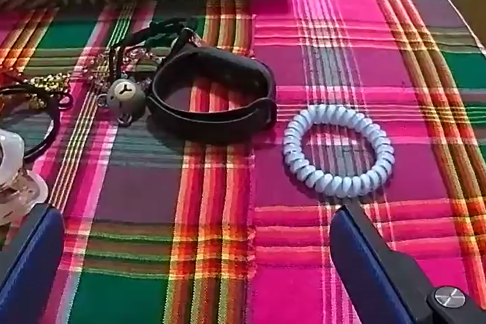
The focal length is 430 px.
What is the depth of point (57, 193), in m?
0.192
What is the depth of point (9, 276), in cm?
7.9
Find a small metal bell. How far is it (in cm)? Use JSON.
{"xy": [126, 95], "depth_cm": 22.0}
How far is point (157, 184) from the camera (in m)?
0.193
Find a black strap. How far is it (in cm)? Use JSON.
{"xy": [214, 90], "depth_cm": 23.6}
